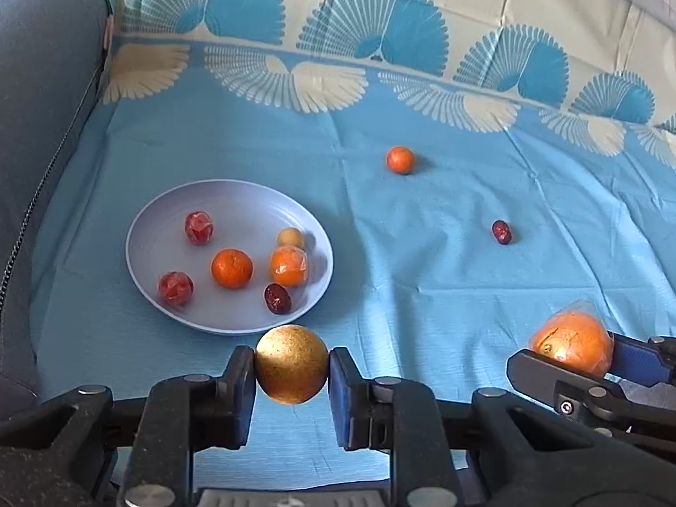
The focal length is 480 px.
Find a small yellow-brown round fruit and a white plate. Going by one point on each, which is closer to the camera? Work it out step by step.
Small yellow-brown round fruit: at (292, 357), depth ≈ 13.8 cm
White plate: at (249, 214), depth ≈ 51.1 cm
Depths: 13.8 < 51.1
Answer: small yellow-brown round fruit
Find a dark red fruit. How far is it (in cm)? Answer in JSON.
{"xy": [277, 298], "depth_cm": 42.8}
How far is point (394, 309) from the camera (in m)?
0.46
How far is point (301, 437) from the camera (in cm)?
36.2
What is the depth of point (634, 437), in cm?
11.4
